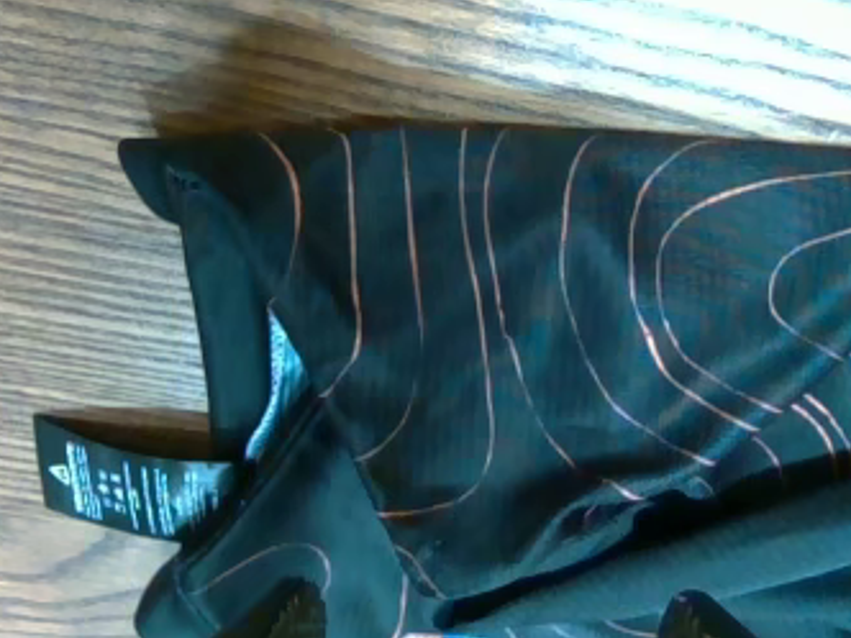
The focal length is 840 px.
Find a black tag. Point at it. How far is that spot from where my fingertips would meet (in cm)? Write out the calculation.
Where the fingertips would meet: at (489, 622), depth ≈ 9.5 cm
Black tag: at (139, 493), depth ≈ 19.8 cm
Forward = object depth - fingertip depth = 19.8 - 9.5 = 10.3 cm
Right of the fingertips ≈ -8.5 cm
Down from the fingertips ≈ 0.6 cm
Straight-line distance = √(forward² + right² + down²) = √(10.3² + (-8.5)² + 0.6²) = 13.4 cm
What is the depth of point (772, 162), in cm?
15.7
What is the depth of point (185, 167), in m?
0.15
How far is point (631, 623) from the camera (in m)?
0.21
